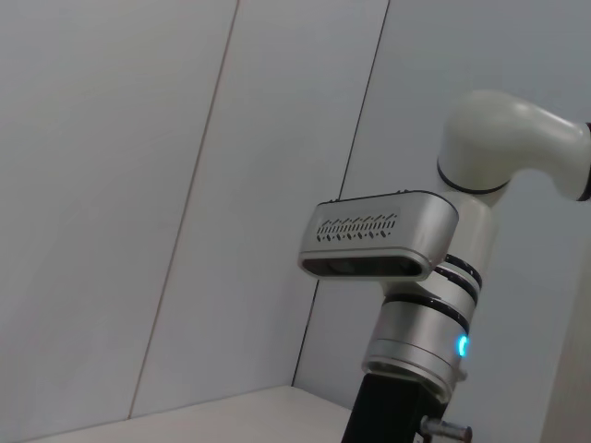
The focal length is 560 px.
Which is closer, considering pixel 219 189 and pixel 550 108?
pixel 219 189

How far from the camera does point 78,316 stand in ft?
1.682

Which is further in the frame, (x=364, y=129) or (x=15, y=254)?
(x=364, y=129)

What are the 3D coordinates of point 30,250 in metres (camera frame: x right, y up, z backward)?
(-0.209, -0.021, -0.459)

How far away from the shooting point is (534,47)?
86.7cm

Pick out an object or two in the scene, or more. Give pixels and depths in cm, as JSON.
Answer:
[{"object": "pale panelled wall", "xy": [139, 184], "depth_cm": 54.7}]

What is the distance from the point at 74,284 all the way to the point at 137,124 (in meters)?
0.158

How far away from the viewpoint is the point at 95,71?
0.479 meters

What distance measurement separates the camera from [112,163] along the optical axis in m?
0.513

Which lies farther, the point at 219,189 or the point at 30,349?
the point at 219,189

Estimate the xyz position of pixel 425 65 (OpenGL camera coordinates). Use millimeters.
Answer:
(221, 259, -920)

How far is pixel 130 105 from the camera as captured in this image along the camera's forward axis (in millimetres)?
518

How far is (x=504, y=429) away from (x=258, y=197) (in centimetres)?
48.4

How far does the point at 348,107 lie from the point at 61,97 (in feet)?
1.745

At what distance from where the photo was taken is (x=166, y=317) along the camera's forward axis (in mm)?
620

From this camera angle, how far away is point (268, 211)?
2.504ft

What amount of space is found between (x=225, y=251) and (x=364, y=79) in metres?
0.413

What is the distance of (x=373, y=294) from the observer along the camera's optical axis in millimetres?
915
